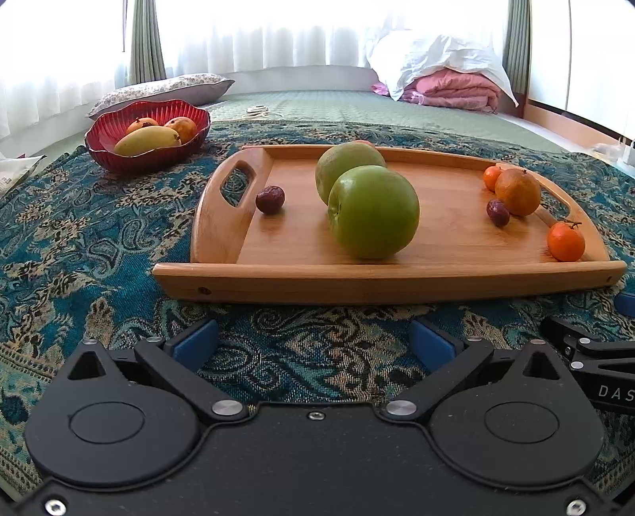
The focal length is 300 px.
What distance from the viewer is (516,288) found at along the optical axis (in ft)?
0.526

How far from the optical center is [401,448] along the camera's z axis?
4.7 cm

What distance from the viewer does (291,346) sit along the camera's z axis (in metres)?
0.143

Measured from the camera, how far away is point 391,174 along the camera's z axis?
0.171 m

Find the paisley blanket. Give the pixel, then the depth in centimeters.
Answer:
[99, 246], 22.2 centimeters

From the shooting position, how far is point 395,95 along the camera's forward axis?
1.227 meters

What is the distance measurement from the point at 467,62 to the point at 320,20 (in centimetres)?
81.5

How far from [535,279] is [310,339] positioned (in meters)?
0.151

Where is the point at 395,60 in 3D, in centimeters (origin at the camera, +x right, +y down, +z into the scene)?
(38.1, -91.0, 117.5)

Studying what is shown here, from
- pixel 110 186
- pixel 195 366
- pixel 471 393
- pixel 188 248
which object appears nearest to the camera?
pixel 471 393

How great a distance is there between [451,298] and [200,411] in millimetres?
152

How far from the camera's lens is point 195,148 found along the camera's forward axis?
41.7cm

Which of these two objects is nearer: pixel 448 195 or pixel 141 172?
pixel 448 195

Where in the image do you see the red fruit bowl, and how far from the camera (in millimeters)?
(119,159), 335 millimeters

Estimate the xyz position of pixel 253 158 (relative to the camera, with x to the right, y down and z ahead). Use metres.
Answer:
(-0.068, -0.101, 0.312)

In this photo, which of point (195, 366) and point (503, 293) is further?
point (503, 293)

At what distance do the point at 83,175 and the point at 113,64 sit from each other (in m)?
1.287

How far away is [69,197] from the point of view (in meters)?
0.307

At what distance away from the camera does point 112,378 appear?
0.062 metres

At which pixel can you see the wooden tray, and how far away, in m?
(357, 284), 0.155 m
